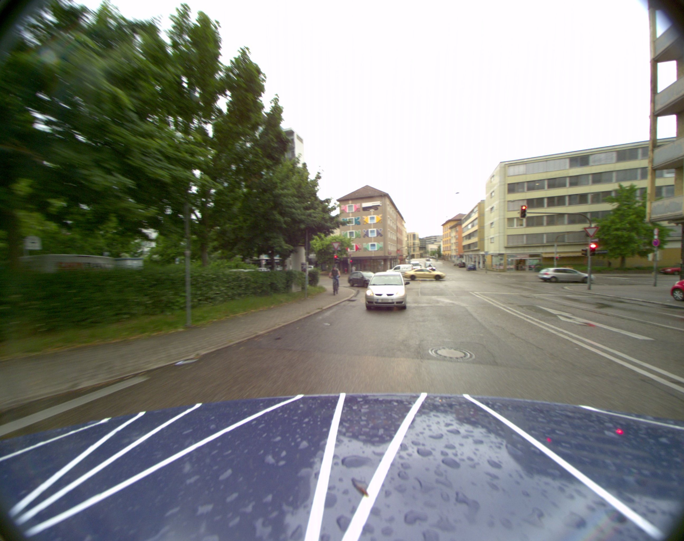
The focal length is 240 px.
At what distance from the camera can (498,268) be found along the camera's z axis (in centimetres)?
4510

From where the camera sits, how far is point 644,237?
31.3 m

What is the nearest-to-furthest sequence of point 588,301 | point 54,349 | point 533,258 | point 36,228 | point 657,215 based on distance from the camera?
point 54,349 < point 36,228 < point 588,301 < point 657,215 < point 533,258

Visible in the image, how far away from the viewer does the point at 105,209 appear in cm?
453

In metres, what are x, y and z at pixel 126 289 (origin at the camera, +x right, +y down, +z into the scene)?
(-5.70, 0.43, 6.32)

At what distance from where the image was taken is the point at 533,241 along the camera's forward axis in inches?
1617

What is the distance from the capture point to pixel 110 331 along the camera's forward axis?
6.06 meters

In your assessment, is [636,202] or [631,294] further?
[636,202]

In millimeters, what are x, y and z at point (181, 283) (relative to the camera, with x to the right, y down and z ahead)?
(-5224, 317, 7778)

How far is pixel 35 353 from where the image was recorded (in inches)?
181

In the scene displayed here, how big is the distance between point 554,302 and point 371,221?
40038 mm

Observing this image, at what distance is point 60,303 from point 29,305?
0.43 metres

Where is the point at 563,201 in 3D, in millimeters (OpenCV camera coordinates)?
(36843, -11986, 40160)

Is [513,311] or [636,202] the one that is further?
[636,202]

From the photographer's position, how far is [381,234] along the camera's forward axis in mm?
48978

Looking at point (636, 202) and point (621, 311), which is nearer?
point (621, 311)

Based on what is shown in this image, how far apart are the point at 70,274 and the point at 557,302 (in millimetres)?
17670

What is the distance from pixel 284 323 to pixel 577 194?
52334mm

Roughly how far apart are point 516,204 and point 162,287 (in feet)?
166

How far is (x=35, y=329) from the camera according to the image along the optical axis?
16.2 ft

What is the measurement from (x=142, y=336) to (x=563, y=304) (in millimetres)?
15635

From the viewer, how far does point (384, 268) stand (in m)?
49.1

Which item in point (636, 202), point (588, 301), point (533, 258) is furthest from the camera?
point (533, 258)
